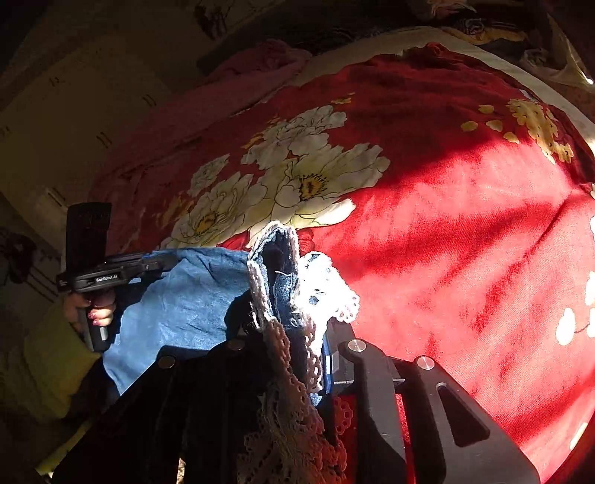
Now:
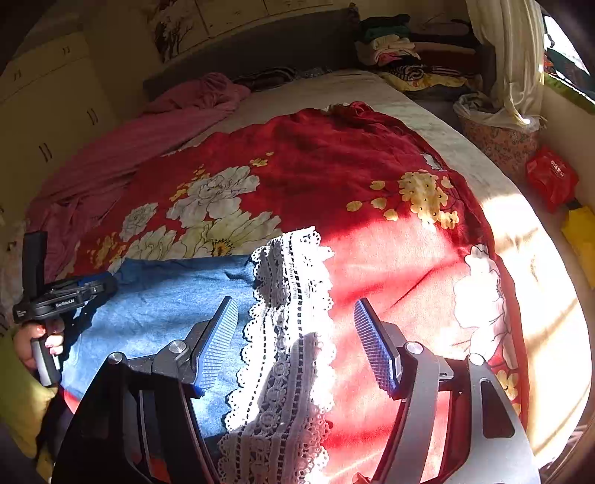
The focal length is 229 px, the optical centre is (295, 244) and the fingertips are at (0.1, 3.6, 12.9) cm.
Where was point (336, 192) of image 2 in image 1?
[441, 116]
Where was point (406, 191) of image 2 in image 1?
[519, 115]
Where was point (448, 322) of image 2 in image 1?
[593, 265]
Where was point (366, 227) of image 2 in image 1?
[491, 147]
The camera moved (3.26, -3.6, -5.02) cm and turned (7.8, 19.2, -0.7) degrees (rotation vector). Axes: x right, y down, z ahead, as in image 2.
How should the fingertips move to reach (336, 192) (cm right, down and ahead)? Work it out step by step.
Same point in image 1: (441, 116)
Lens distortion: too large to triangulate
Estimated depth ≈ 26.4 cm
Right of the camera ≈ 4.9 cm
Down from the camera ≈ -6.1 cm
From the fingertips = (right, down, depth) − fingertips = (4.9, -6.1, 26.4) − (0.1, 3.6, 12.9) = (4.8, -9.7, 13.5) cm
Would the fingertips close on that exact spot? no
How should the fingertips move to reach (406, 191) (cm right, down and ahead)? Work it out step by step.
Same point in image 1: (519, 115)
Lens distortion: too large to triangulate
Estimated depth ≈ 22.5 cm
Right of the camera ≈ 12.1 cm
Down from the camera ≈ -5.7 cm
From the fingertips = (right, down, depth) − fingertips = (12.1, -5.7, 22.5) − (0.1, 3.6, 12.9) = (12.0, -9.3, 9.6) cm
Would the fingertips close on that exact spot? no
